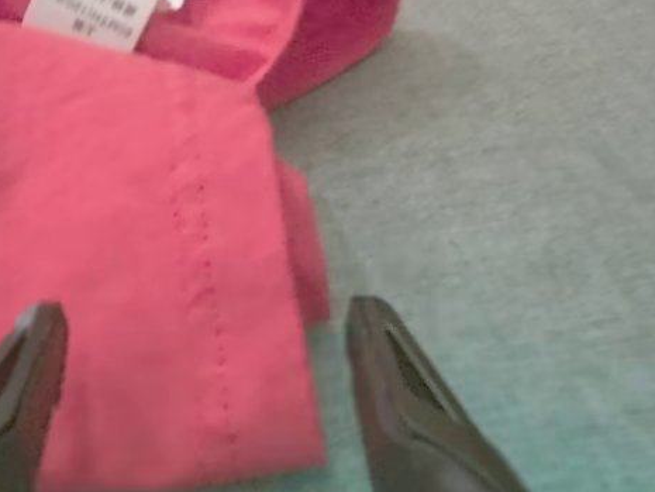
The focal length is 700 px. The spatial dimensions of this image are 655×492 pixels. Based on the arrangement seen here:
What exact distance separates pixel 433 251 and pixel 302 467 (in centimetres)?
4.8

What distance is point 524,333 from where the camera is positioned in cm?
11.8

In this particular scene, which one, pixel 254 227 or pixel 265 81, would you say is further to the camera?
pixel 265 81

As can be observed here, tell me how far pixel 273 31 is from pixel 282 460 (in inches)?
3.68

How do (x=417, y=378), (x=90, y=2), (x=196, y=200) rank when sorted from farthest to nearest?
(x=90, y=2) → (x=196, y=200) → (x=417, y=378)

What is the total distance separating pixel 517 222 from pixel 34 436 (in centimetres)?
9.2

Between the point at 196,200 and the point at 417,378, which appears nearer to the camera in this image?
the point at 417,378

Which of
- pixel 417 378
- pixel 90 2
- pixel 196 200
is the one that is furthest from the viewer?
pixel 90 2

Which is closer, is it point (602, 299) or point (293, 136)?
point (602, 299)

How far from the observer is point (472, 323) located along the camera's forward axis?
12.0 cm

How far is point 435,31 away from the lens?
7.01 inches

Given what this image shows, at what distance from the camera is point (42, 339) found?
0.09m

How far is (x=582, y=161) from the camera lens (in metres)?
0.14

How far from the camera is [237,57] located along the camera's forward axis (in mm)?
150

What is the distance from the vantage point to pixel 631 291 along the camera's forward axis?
12.4cm

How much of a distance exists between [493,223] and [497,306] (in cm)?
1.9

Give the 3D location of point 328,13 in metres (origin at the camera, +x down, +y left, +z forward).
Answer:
(-0.053, 0.000, 0.161)

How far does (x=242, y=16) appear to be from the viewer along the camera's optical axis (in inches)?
6.23

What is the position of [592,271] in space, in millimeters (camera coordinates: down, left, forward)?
(4, -44, 126)

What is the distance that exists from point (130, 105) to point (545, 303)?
0.08 metres

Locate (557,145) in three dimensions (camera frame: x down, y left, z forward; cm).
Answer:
(-2.0, -4.4, 14.8)

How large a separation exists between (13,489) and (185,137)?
66mm

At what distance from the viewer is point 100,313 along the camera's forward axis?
0.11m
